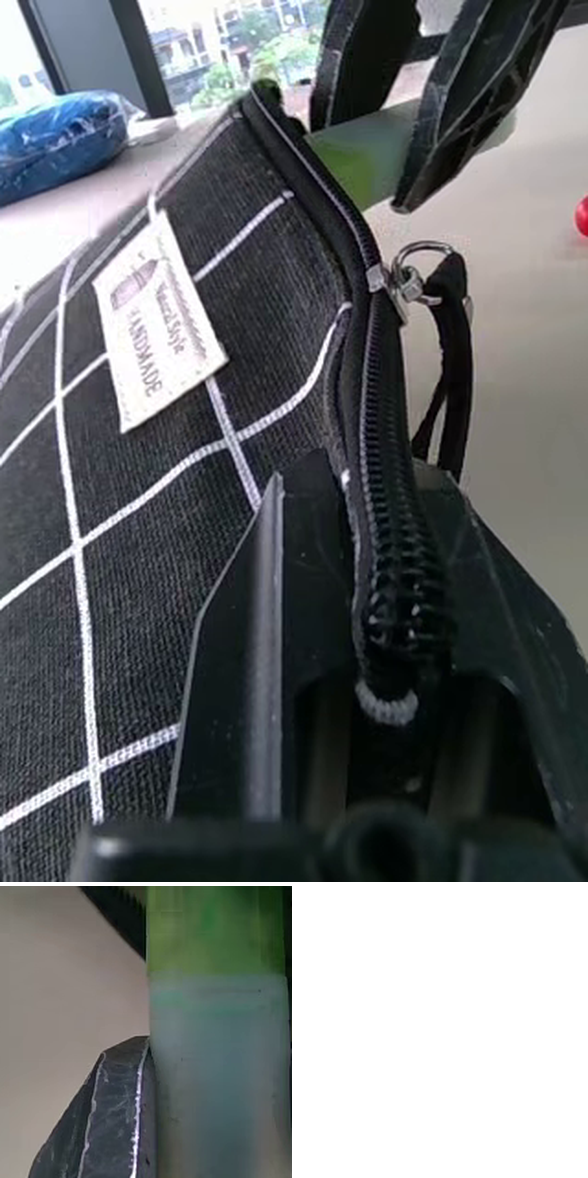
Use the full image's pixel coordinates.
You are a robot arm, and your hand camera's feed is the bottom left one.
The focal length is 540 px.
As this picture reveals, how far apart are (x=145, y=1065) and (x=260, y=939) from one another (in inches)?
1.13

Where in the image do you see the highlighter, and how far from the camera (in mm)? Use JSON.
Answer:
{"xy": [216, 1066], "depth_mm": 86}

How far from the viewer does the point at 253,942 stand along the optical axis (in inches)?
3.46

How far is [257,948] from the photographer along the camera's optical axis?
8.8 cm

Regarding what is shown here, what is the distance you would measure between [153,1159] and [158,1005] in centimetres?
2.6

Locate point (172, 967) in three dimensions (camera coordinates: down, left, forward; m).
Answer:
(-0.011, -0.004, 0.089)

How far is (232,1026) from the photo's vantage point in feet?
0.283

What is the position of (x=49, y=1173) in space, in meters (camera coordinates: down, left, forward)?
(0.016, 0.011, 0.064)

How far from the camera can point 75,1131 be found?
6.8 centimetres

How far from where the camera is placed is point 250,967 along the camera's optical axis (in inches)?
3.44

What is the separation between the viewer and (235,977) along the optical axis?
87 millimetres

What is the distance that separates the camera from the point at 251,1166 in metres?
0.085

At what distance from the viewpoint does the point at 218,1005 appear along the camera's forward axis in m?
0.086
